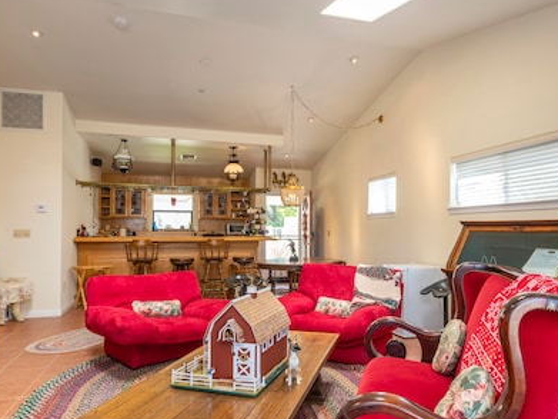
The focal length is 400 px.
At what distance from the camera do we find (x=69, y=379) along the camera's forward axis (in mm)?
3212

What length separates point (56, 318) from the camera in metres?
5.50

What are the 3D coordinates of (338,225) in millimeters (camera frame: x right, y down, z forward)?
(1203, 330, 7933)

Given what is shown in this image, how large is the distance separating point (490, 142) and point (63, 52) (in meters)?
4.93

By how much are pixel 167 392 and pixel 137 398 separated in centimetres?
14

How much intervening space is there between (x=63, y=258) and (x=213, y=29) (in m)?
3.69

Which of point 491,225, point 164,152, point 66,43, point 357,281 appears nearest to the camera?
point 491,225

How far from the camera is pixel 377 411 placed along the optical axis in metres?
1.24

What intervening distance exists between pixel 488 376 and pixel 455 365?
688 mm

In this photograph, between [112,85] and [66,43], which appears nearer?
[66,43]

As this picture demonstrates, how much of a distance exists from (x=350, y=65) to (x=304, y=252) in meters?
5.11

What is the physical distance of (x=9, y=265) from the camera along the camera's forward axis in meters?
5.57

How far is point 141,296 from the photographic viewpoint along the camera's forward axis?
3868 mm

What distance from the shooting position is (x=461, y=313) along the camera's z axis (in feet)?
7.21

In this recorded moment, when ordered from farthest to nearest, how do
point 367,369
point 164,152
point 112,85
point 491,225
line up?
point 164,152 → point 112,85 → point 491,225 → point 367,369

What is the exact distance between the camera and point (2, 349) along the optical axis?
4082 mm

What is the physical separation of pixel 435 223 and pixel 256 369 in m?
3.51

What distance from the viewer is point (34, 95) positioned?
230 inches

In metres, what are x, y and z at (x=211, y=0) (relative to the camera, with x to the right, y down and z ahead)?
(-0.55, -1.74, 3.60)

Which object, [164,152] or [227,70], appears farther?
[164,152]

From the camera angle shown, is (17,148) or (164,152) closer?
(17,148)

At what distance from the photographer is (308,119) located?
7.03 meters

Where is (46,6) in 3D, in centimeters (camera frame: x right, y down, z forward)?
(-234, -204, 445)
